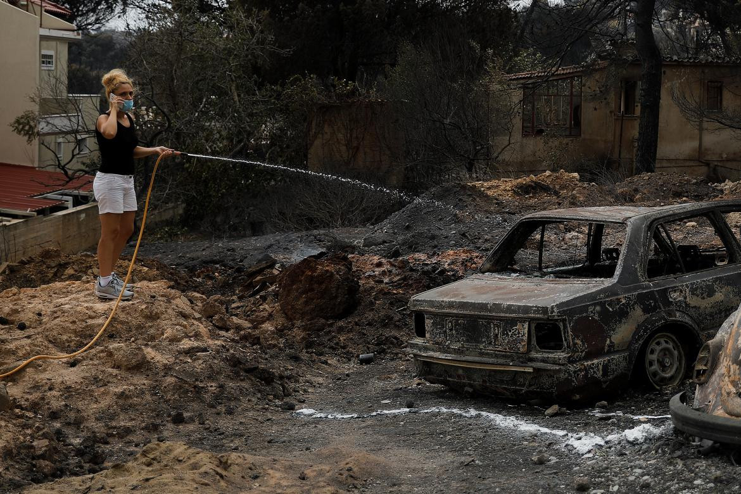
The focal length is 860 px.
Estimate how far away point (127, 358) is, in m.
7.781
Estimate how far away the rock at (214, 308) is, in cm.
986.7
